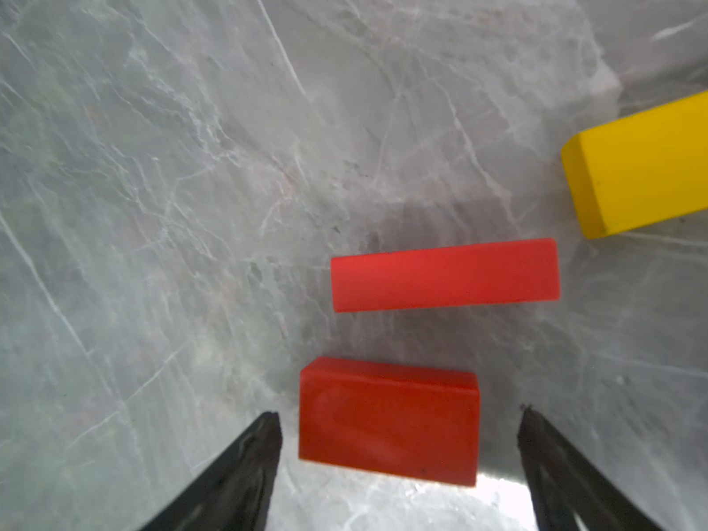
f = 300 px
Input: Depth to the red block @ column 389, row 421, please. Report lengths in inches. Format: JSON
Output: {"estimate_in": 3.8}
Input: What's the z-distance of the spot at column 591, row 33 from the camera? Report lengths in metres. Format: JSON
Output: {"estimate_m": 0.090}
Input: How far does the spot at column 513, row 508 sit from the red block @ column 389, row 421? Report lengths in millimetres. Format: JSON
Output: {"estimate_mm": 55}
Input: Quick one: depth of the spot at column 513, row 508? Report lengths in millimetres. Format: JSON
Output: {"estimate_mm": 99}
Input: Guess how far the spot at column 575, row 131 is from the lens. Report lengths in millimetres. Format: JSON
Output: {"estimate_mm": 92}
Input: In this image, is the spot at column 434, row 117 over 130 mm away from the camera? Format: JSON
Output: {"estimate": false}
